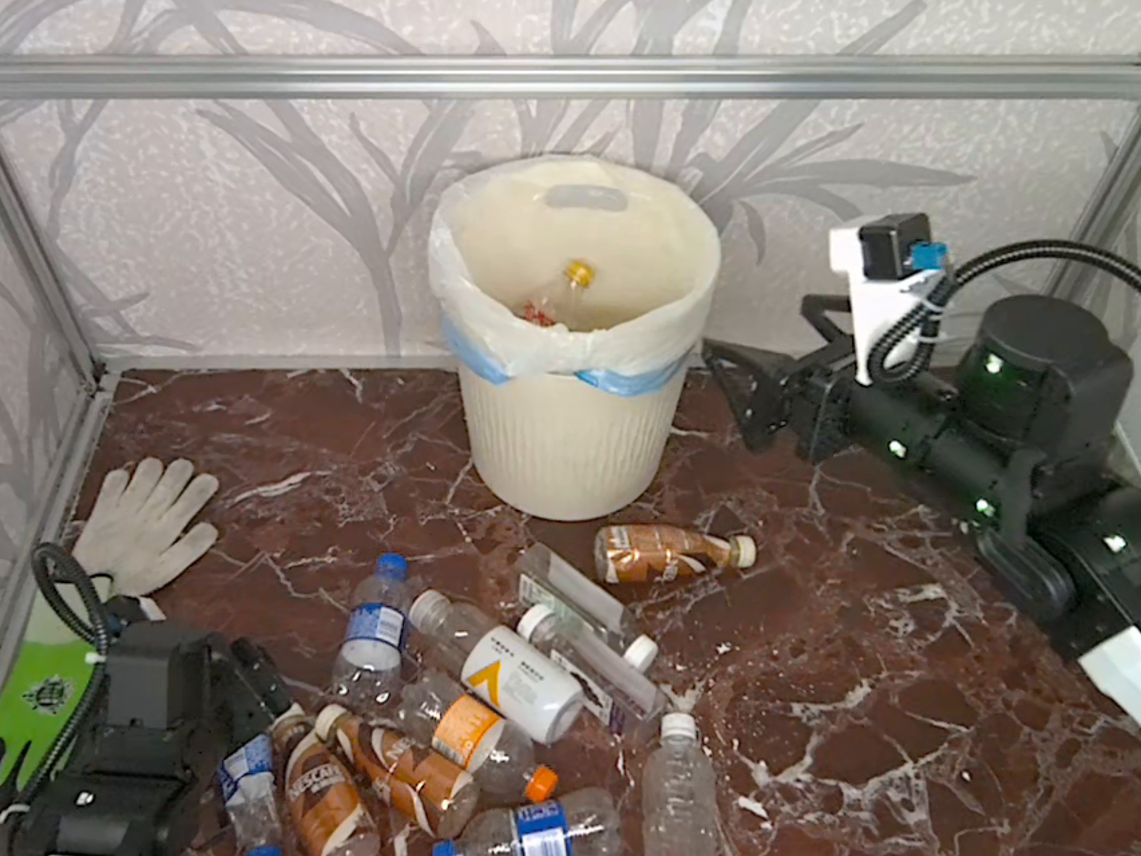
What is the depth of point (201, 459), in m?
1.150
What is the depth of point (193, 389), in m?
1.224
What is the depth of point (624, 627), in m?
0.991
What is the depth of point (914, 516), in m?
1.099
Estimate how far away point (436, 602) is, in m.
0.977
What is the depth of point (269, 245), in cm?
114.4
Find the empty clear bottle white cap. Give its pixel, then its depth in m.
(680, 773), 0.892 m
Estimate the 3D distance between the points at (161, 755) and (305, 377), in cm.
68.9
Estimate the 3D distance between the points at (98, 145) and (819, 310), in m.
0.784
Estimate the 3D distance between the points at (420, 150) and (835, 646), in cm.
67.5
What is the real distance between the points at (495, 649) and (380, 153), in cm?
54.1
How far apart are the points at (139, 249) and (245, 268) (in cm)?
12.0
